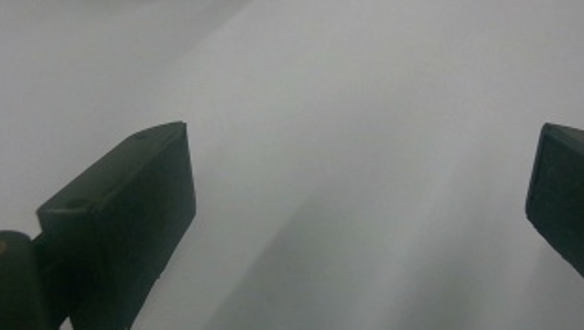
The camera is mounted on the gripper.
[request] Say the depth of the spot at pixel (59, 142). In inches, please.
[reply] 6.0 inches
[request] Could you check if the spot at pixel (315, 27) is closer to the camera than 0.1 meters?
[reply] No
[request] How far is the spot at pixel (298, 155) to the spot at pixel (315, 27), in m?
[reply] 0.064 meters
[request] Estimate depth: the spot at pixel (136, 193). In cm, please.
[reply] 7.9 centimeters
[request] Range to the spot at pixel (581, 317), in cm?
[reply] 10.5 centimeters
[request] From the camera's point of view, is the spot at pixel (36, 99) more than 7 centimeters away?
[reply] Yes
